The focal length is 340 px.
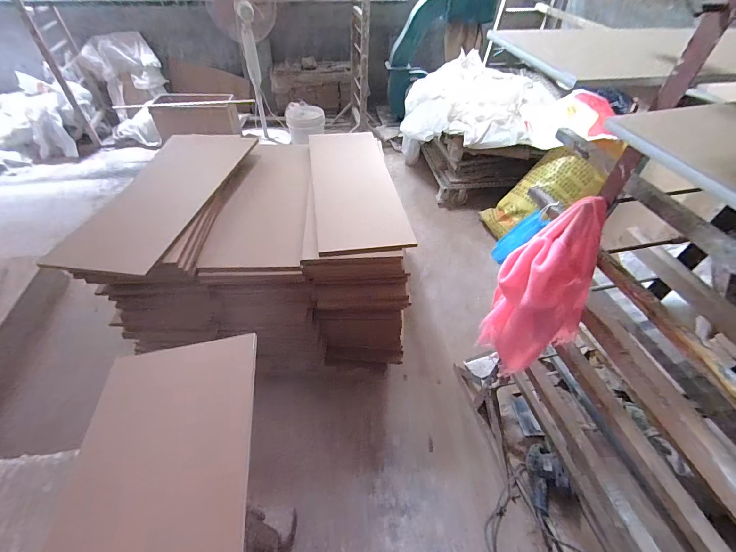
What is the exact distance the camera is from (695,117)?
17.47 inches

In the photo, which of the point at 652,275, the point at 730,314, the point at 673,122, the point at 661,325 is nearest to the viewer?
the point at 673,122

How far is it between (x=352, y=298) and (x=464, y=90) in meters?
1.970

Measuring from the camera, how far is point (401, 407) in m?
1.466

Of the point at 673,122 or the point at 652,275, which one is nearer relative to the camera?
the point at 673,122

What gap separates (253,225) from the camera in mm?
1275

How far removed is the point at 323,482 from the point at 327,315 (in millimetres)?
656

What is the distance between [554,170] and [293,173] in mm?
1529

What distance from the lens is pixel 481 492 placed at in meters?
1.243

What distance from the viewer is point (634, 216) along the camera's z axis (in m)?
0.980

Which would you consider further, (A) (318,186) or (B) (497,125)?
(B) (497,125)

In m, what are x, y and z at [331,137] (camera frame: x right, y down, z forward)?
(-0.171, -0.640, 1.553)

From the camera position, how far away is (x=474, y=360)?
62.68 inches

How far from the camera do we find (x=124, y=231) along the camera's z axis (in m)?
1.325

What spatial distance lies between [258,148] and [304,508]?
1.477 meters

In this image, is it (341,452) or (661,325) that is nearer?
(661,325)

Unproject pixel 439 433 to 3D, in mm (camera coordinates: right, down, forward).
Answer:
(295, 651, 1384)

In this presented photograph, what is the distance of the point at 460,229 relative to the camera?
2321 millimetres

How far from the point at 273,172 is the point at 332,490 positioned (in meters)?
1.275

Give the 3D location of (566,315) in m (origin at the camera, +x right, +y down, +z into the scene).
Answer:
(0.492, 0.098, 0.831)

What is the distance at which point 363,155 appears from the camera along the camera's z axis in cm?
143.4

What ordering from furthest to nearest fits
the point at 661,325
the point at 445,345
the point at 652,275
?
the point at 445,345, the point at 652,275, the point at 661,325

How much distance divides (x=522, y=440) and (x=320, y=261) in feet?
3.543
